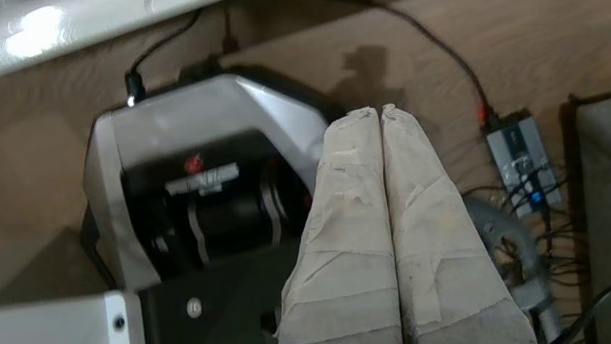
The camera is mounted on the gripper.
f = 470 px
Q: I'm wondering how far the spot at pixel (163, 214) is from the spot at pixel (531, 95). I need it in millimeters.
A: 740
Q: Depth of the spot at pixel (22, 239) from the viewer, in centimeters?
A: 119.7
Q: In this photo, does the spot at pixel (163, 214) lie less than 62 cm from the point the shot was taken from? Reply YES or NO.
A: NO
